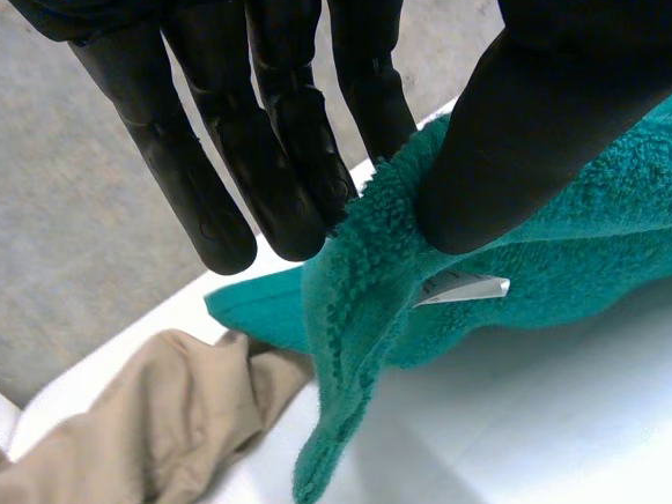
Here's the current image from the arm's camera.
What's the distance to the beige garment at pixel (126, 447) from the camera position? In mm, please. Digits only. 274
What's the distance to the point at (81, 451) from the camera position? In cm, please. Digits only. 28.2
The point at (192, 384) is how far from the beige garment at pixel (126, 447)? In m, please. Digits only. 0.062
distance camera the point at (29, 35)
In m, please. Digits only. 0.560
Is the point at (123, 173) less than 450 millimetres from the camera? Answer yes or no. no
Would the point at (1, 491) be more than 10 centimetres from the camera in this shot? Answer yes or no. yes
